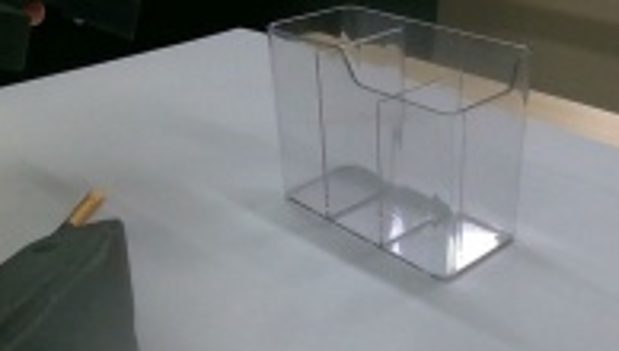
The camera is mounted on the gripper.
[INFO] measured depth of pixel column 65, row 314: 69 mm
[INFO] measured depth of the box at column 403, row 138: 304 mm
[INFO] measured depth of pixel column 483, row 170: 305 mm
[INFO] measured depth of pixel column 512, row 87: 297 mm
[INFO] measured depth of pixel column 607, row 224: 351 mm
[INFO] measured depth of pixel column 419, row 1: 1435 mm
